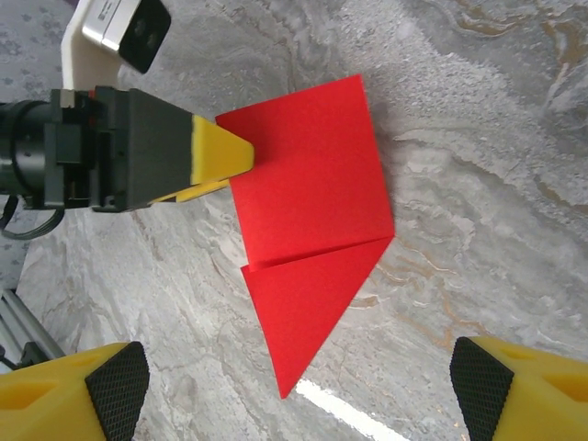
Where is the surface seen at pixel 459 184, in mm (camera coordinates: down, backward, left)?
(-20, -194, -89)

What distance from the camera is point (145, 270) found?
1.227ft

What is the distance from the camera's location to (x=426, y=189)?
0.671 feet

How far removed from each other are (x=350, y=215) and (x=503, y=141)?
3.51 inches

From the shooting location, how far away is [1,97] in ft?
2.007

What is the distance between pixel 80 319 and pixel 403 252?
16.70 inches

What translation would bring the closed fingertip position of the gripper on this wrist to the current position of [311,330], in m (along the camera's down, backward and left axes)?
(0.034, -0.136, -0.010)

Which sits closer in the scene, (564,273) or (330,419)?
(564,273)

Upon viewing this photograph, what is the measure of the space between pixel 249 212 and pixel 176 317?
0.160 metres

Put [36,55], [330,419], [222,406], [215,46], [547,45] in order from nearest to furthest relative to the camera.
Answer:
[547,45] → [330,419] → [222,406] → [215,46] → [36,55]

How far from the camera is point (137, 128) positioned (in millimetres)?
176

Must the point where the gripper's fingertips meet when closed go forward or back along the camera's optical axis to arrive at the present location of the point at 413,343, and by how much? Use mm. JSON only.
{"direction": "forward", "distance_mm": 100}

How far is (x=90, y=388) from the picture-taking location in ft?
0.232

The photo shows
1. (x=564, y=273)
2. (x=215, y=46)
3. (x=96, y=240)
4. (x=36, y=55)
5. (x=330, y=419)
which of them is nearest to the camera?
(x=564, y=273)

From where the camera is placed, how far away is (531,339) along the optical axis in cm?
16.2

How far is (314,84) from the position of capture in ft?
0.896

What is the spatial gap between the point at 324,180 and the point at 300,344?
107 mm

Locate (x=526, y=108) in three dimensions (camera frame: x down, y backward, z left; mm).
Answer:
(-57, -180, -117)

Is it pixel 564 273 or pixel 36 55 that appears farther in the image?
pixel 36 55

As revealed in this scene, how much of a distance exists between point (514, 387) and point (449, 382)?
12.6cm

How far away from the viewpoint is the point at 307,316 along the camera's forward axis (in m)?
0.228

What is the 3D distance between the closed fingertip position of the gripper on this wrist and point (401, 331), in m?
0.123

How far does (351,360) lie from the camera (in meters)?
0.214

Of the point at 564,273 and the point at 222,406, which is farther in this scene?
the point at 222,406

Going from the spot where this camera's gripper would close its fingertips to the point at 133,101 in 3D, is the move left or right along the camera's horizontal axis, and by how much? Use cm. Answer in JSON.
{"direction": "left", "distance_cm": 8.0}

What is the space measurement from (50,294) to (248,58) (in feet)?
1.475

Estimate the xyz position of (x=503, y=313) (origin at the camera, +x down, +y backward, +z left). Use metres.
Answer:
(0.044, -0.170, -0.100)
